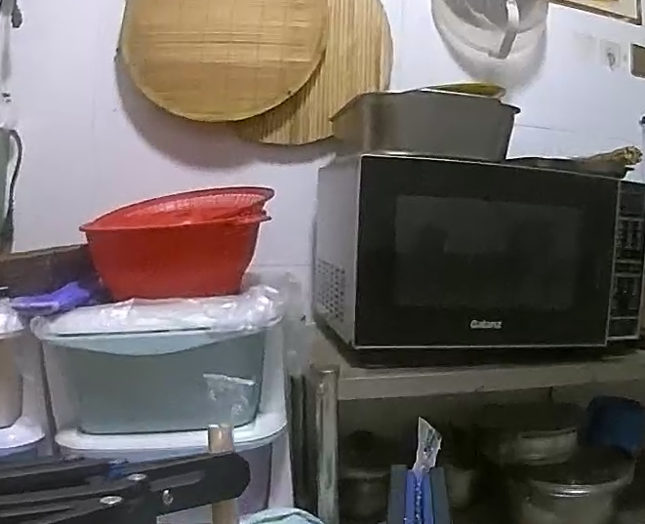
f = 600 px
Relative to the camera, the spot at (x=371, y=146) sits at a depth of 81 centimeters.
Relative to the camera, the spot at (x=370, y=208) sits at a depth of 76 centimeters.
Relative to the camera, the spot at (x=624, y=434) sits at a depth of 101 centimeters.
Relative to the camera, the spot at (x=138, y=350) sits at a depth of 73 centimeters.
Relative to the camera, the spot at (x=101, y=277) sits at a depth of 82 centimeters.
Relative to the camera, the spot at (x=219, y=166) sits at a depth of 108 centimeters.
